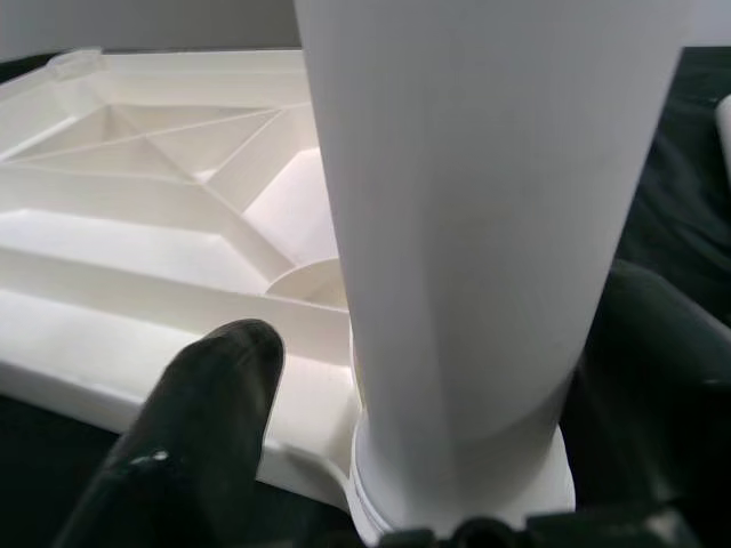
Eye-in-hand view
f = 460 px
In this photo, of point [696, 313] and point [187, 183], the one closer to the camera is point [696, 313].
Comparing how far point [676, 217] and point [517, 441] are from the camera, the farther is point [676, 217].
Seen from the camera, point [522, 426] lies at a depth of 2.7 in.
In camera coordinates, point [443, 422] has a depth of 2.7 in.
